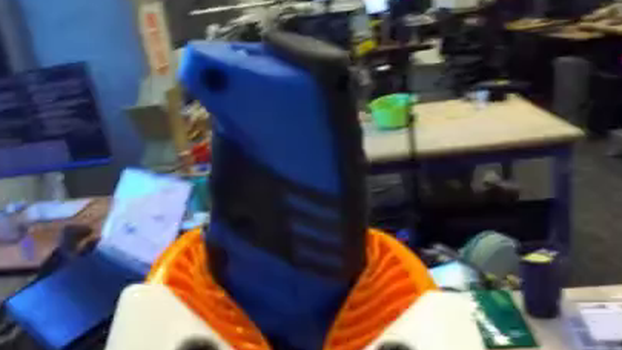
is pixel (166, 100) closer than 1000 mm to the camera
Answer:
no
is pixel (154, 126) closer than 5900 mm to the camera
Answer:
yes
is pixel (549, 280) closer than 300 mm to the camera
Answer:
no
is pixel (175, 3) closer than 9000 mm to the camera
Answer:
yes
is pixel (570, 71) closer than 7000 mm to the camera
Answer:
yes
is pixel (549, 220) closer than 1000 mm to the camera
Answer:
no
